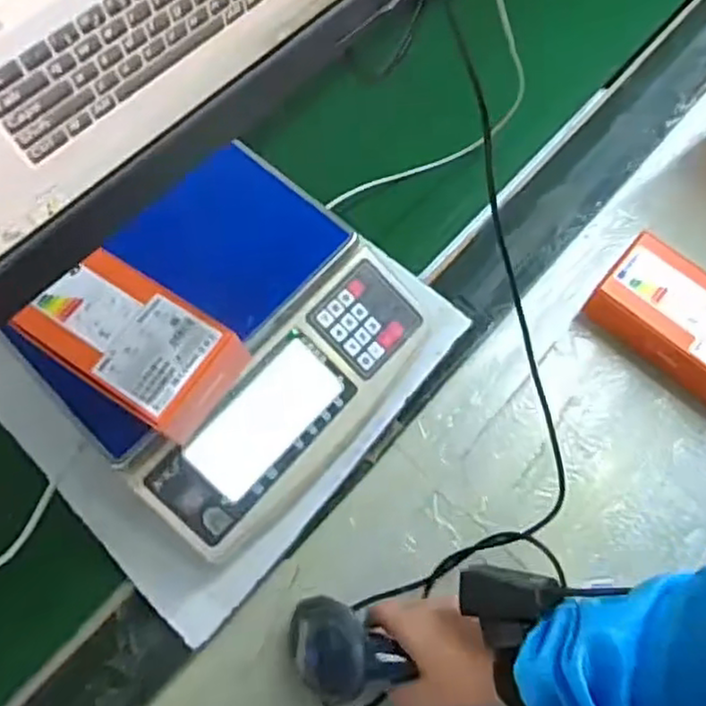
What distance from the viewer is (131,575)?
0.68 metres

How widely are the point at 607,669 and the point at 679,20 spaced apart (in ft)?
2.71

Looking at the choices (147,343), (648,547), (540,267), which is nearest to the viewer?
(147,343)

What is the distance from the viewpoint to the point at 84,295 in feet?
1.91

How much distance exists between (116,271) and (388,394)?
0.891 ft

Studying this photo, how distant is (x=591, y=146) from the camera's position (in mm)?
794

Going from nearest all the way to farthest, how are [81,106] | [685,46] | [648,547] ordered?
1. [81,106]
2. [648,547]
3. [685,46]

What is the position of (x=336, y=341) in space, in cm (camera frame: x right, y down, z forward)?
(-1.3, -1.5, 64.6)

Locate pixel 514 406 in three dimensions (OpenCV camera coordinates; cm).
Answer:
(16.5, 5.0, 69.7)

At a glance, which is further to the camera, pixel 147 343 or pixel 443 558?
pixel 443 558

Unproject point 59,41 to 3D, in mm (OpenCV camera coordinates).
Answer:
(-93, -100, 213)

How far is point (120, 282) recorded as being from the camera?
0.58 meters

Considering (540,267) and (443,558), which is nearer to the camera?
(443,558)

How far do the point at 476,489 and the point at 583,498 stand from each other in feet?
0.34

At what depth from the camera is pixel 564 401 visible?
0.70 m

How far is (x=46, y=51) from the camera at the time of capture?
0.21m

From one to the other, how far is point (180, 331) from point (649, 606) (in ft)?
1.25

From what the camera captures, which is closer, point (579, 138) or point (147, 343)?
point (147, 343)

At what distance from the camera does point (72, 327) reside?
1.881 feet

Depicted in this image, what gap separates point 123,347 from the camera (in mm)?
564

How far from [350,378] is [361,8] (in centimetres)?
38.8

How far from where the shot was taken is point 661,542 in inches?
25.70

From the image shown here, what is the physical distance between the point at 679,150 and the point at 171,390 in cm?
62.8
